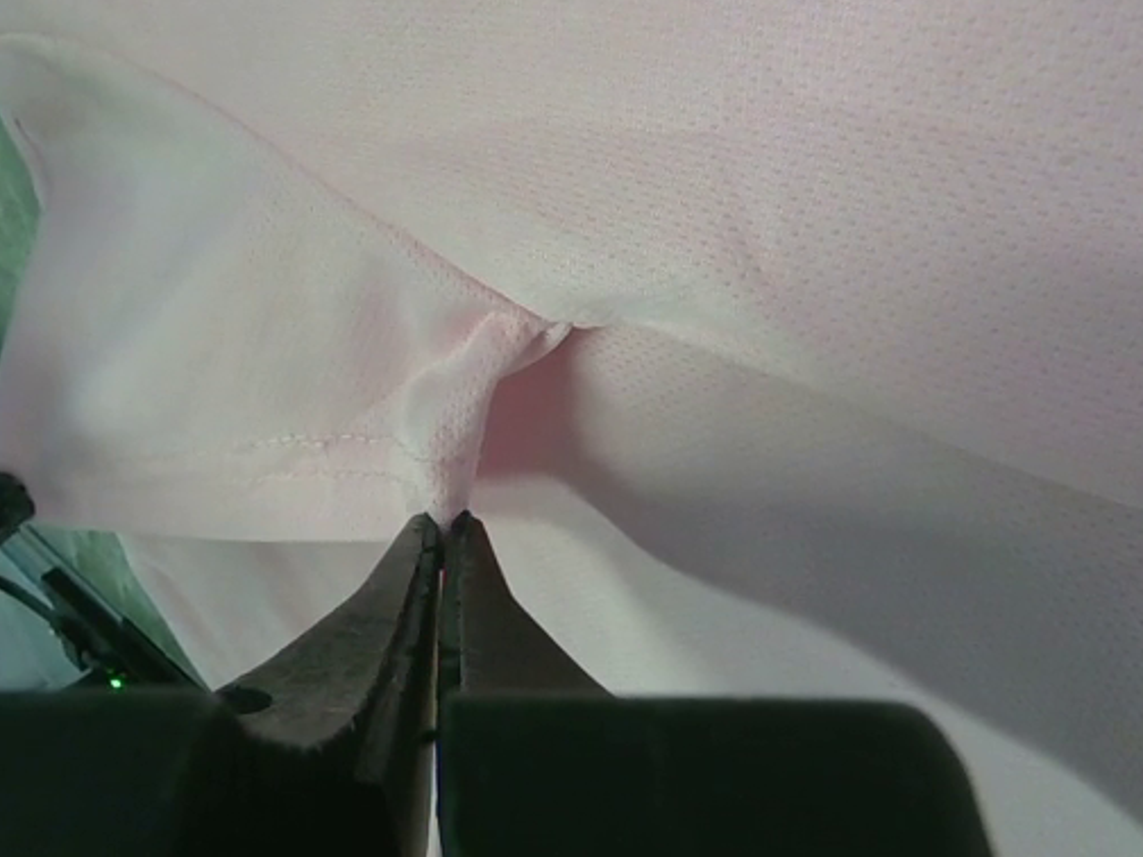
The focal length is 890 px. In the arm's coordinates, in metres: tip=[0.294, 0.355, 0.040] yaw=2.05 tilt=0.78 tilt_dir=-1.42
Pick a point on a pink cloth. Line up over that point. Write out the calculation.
Pink cloth: pixel (826, 157)
Spot straight below the gripper: (531, 476)
Gap right in the picture ≈ 0.041 m
Gap up in the picture ≈ 0.070 m
Picture right, in the arm's axes = (cos(yaw), sin(yaw)) = (cos(2.05), sin(2.05)) = (-0.461, 0.887)
Picture up, in the arm's axes = (-sin(yaw), cos(yaw)) = (-0.887, -0.461)
Move = gap right × picture right + gap up × picture up = 0.041 × (-0.461, 0.887) + 0.070 × (-0.887, -0.461) = (-0.081, 0.004) m
Target = tip + move = (0.294, 0.355) + (-0.081, 0.004) = (0.213, 0.359) m
Distance to move = √((-0.081)² + 0.004²) = 0.081 m
Lined up before moving (within 0.02 m)? 0.081 ≥ 0.02, so no
